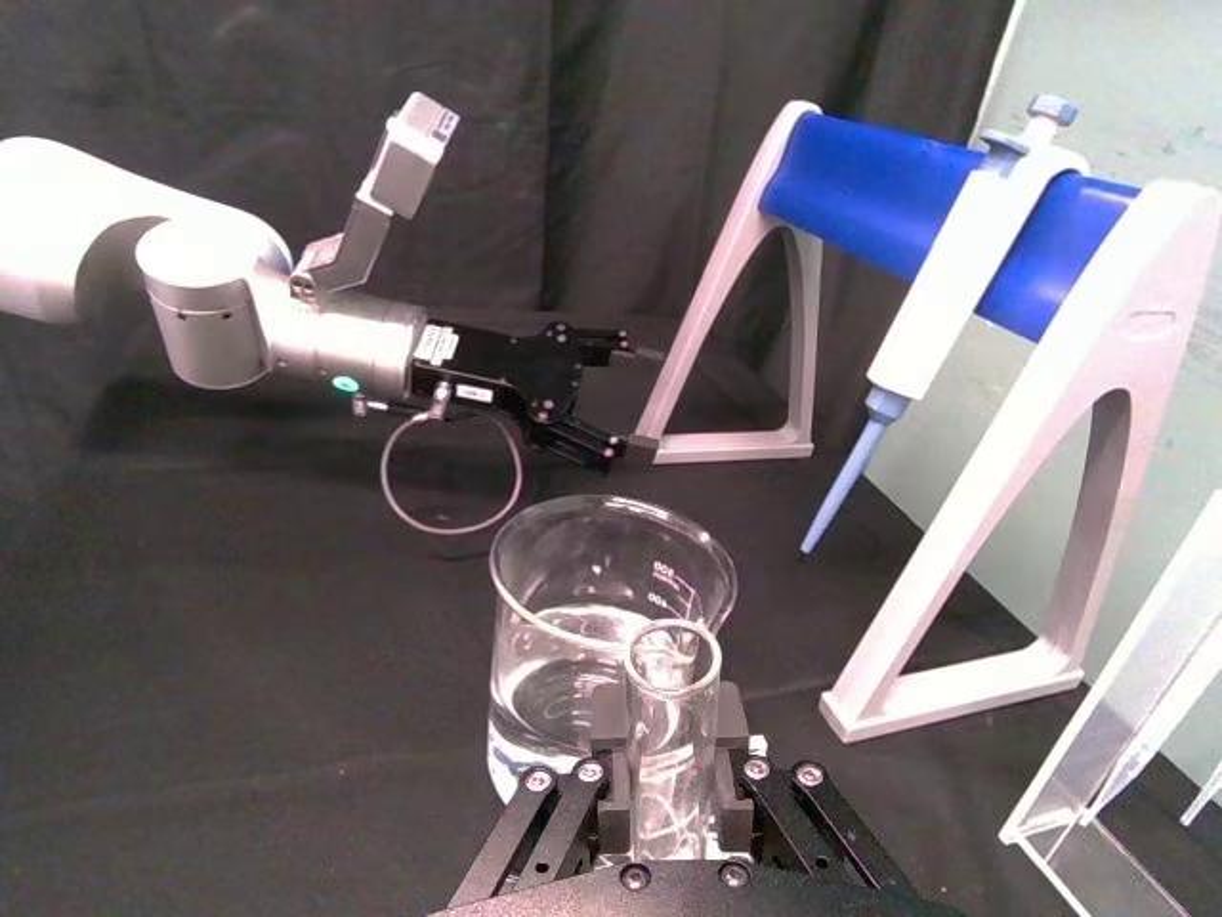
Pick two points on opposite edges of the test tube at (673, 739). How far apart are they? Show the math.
Real span ~ 1.6 cm
Edges: (629, 739), (715, 739)
Span in the image = 715 - 629 = 86 px
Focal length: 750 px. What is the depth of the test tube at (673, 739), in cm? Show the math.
Depth = focal length * real span / span in the image = 750 * 1.6 / 86 = 14.0 cm
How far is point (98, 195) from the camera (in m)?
0.420
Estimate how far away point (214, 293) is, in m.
0.401
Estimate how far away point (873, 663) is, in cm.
37.7
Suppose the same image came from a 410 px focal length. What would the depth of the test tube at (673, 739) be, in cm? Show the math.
Depth = focal length * real span / span in the image = 410 * 1.6 / 86 = 7.6 cm
